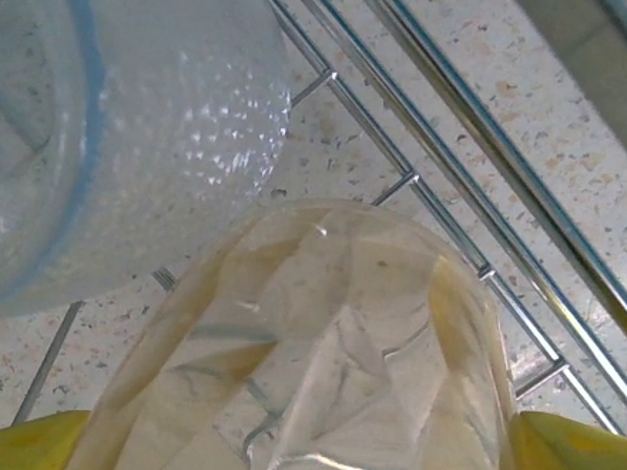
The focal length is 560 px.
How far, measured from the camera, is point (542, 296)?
0.518ft

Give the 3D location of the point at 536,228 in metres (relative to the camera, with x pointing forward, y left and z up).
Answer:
(0.153, -0.061, 0.002)

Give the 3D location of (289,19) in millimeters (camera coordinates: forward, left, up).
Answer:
(146, 6, 57)

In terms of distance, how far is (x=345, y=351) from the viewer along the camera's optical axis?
0.085 metres

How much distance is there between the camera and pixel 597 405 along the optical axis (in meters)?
0.164

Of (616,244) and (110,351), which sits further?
(110,351)

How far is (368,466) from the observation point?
7.3 cm

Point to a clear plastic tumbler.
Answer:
[307,369]

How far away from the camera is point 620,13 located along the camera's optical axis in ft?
0.456

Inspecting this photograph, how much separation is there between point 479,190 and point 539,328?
0.144ft

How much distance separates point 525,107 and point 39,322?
0.519 ft

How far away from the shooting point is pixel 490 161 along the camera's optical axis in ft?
0.492

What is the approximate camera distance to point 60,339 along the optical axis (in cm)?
17.5

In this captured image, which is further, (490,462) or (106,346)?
(106,346)

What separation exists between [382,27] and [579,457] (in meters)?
0.110

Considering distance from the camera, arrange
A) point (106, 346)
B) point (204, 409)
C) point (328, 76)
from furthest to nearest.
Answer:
1. point (106, 346)
2. point (328, 76)
3. point (204, 409)

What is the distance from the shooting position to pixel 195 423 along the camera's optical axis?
0.072 metres

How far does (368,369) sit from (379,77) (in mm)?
89
